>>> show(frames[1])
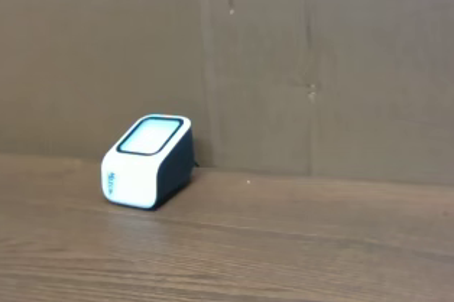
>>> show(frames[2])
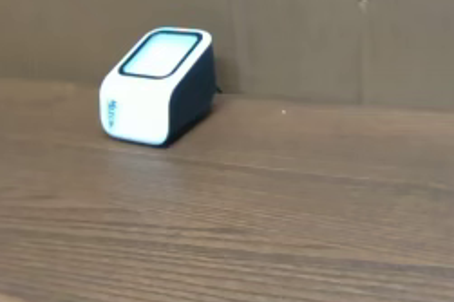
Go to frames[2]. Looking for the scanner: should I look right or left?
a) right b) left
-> b
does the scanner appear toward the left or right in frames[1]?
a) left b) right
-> a
